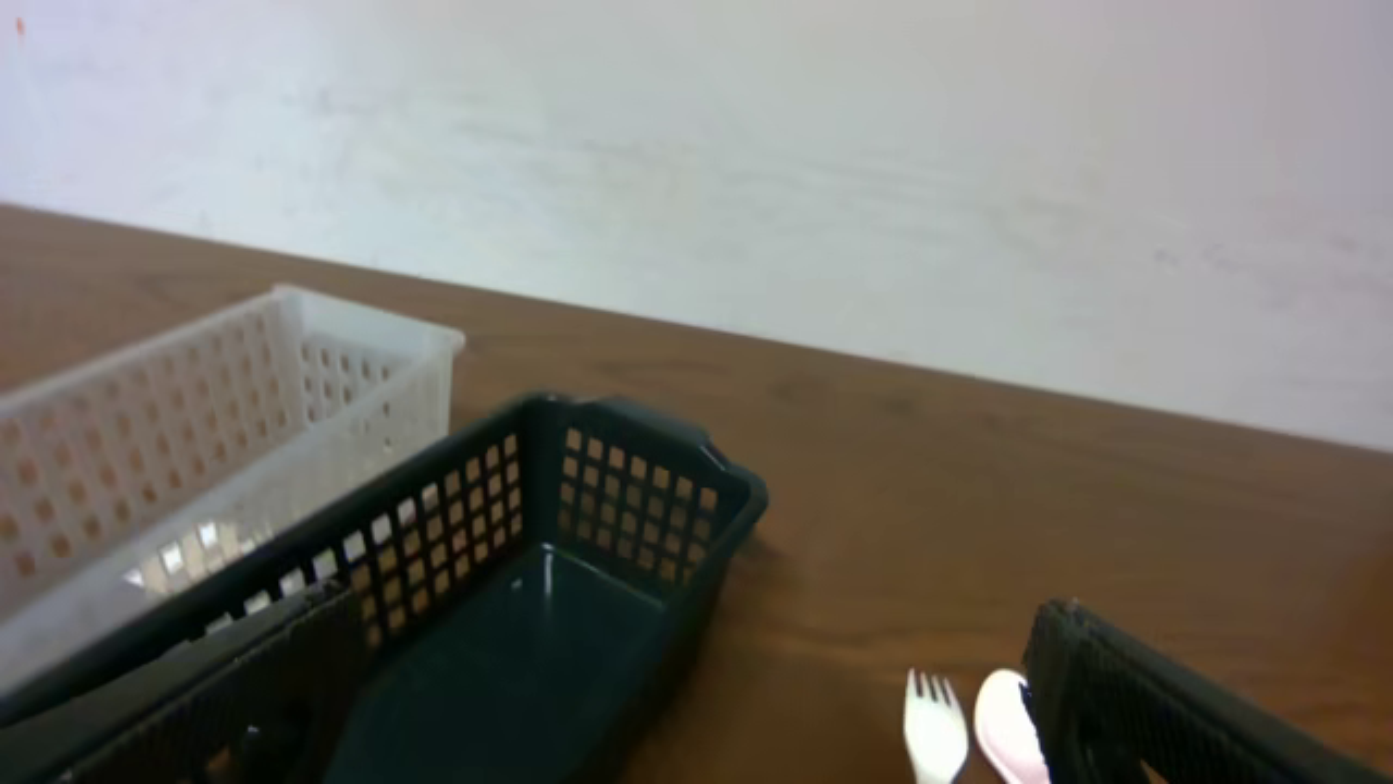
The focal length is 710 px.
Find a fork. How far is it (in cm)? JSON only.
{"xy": [937, 728], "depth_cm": 29.6}
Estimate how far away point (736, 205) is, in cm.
56.7
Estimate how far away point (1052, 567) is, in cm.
40.2
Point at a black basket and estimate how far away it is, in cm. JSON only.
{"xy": [529, 552], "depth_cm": 35.5}
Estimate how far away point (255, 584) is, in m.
0.22
